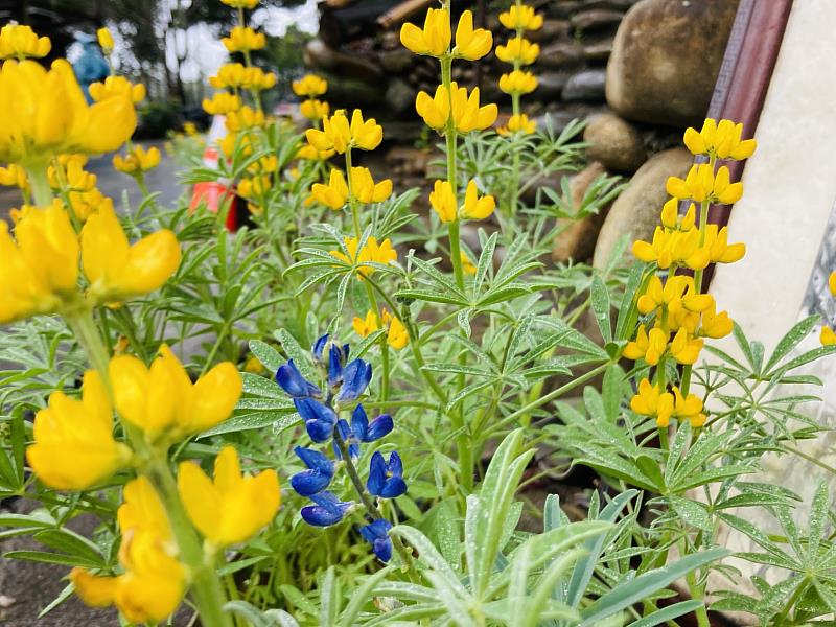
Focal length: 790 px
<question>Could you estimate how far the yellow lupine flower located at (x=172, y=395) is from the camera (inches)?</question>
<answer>About 7.2 inches.</answer>
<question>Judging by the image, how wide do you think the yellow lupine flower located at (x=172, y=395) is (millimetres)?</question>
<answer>About 29 millimetres.</answer>
